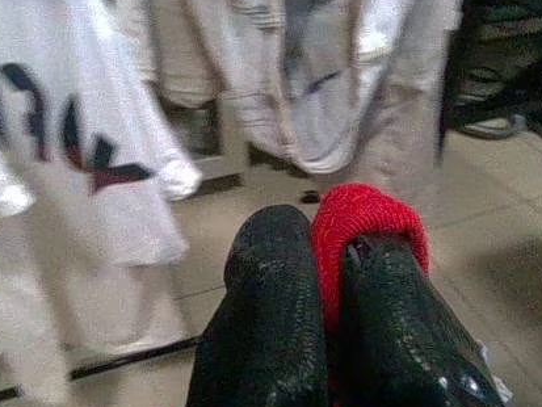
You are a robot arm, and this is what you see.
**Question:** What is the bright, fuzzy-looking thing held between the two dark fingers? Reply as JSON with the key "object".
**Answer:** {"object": "red knitted fabric item"}

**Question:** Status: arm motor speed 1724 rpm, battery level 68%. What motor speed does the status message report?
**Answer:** 1724 rpm

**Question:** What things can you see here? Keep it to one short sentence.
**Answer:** I can see two dark gripper fingers, a red knitted item, hanging pale clothes, a tiled floor and some dark cables.

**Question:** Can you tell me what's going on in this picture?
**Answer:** A gripper with two dark, textured fingers holds a red knitted item above a tiled floor, with pale clothes hanging in front of it.

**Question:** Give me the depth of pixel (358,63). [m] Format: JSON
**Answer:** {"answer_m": 0.518}

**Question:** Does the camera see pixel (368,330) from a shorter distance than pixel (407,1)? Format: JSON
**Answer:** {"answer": true}

